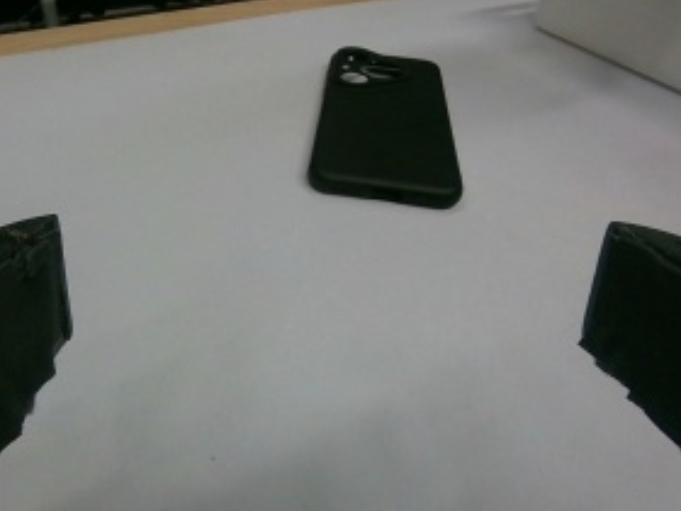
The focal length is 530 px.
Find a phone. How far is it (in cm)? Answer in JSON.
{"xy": [383, 156], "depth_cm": 27.7}
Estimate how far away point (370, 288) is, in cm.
21.8
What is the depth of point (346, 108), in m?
0.314
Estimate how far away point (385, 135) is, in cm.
29.3
